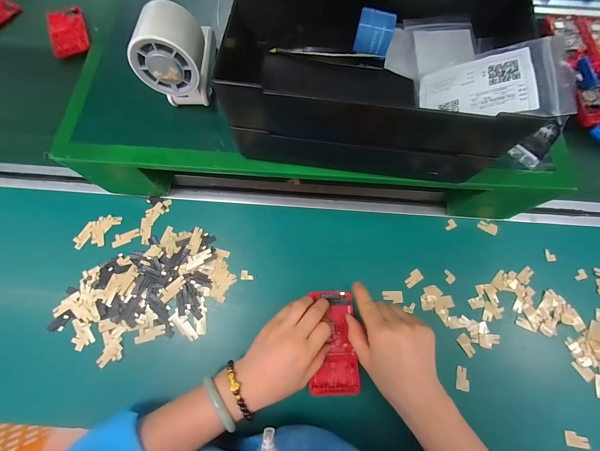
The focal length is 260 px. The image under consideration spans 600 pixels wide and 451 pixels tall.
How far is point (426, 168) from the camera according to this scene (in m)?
0.432

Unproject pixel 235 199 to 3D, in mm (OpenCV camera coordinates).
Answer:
(-99, -39, 404)

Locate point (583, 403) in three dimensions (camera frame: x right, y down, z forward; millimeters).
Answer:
(357, 224, 331)

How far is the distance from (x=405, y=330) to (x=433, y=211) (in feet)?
0.697

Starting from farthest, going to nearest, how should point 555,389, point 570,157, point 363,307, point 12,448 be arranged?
1. point 12,448
2. point 570,157
3. point 555,389
4. point 363,307

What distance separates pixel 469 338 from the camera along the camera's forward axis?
13.82 inches

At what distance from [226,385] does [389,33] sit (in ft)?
1.267

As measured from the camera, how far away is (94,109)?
324 mm

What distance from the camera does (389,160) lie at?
44.1 centimetres

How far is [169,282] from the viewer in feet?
1.187

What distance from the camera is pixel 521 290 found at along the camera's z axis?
36.8 cm

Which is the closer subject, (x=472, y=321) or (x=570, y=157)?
(x=472, y=321)

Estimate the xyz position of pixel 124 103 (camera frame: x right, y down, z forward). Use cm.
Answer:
(-22.7, -15.7, 33.9)

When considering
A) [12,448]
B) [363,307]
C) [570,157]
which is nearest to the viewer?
[363,307]

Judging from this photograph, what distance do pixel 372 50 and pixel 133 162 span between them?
0.282 metres

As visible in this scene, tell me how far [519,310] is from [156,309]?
493mm

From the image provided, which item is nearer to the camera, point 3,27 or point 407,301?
point 407,301

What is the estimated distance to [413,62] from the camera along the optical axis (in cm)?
25.9

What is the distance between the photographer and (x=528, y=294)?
0.367 m

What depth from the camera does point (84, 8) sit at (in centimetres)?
53.4

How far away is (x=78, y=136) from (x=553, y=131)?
1.853 ft

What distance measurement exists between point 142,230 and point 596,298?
0.648 metres

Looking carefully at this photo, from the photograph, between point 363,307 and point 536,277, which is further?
point 536,277
